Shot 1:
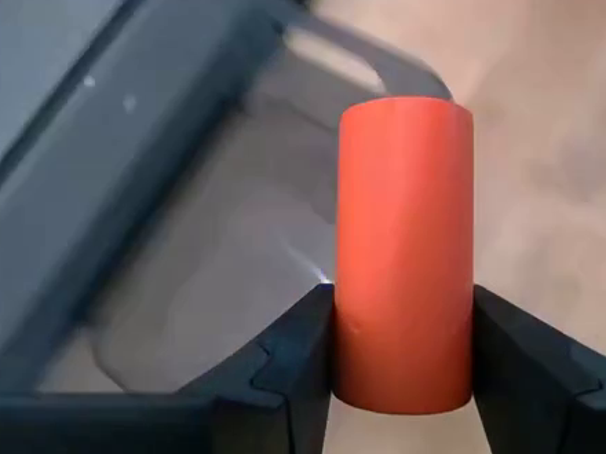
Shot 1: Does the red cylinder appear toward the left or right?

right

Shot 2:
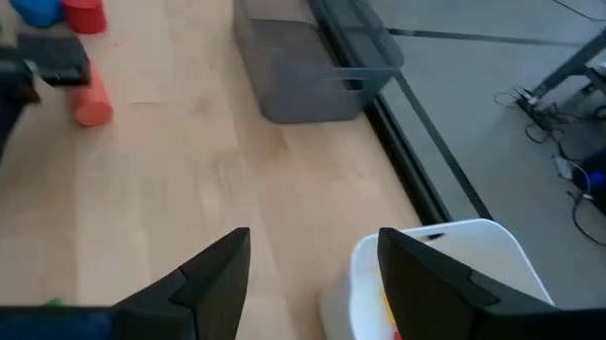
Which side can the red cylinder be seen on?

left

